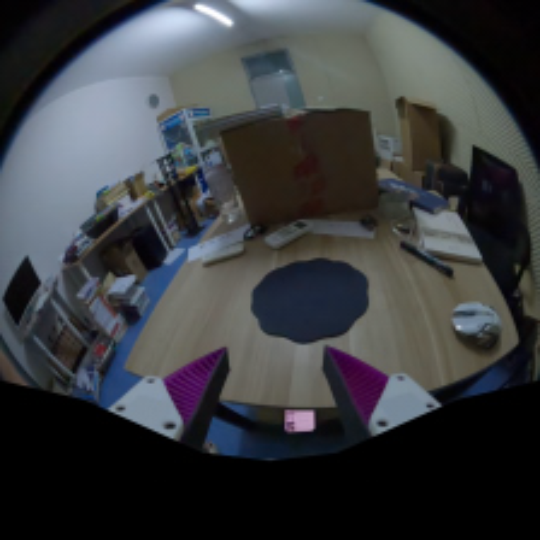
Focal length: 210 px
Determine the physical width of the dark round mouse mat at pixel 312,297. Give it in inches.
Approximately 8.3 in
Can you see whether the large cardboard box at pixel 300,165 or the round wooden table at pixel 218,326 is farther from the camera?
The large cardboard box
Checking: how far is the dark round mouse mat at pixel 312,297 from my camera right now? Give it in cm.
Approximately 36.9 cm
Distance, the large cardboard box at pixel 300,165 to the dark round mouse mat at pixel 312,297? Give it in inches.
Approximately 14.3 in
